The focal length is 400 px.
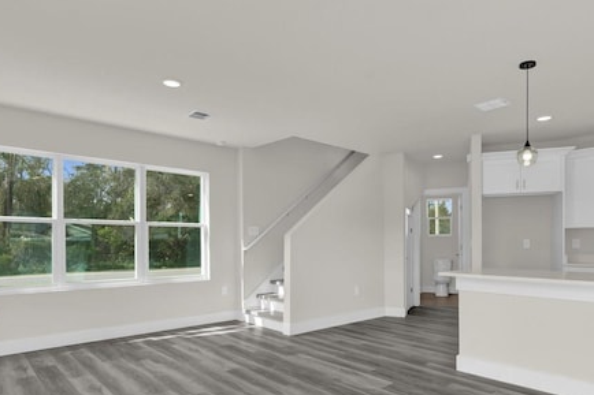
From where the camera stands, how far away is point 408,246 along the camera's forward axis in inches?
276

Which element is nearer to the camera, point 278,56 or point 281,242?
point 278,56

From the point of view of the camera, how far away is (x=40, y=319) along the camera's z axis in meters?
4.65

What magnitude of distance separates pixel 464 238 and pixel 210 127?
5.71 meters

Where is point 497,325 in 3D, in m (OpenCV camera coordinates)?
(1.86, 1.20, 3.56)

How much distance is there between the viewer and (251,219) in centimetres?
641

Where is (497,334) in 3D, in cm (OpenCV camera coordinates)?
(186, 127, 354)

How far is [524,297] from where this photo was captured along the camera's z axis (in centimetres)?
340

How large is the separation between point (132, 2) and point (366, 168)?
15.0 feet

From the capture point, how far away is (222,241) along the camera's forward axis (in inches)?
247

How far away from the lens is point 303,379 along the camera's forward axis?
3553 mm

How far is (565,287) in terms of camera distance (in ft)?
10.4

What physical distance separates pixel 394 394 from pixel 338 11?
2905 millimetres

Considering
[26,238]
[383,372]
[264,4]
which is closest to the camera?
[264,4]

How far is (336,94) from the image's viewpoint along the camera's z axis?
162 inches

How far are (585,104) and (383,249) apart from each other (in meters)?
3.47

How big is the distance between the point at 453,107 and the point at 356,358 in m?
2.97

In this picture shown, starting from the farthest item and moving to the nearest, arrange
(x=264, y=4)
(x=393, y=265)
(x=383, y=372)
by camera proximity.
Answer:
(x=393, y=265) > (x=383, y=372) > (x=264, y=4)

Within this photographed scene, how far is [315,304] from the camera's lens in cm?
562

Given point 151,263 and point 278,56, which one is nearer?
point 278,56

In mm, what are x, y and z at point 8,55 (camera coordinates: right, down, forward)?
(-2268, -1106, 3360)

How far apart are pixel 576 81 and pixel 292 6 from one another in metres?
2.83

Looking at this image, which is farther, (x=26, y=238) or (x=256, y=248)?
(x=256, y=248)
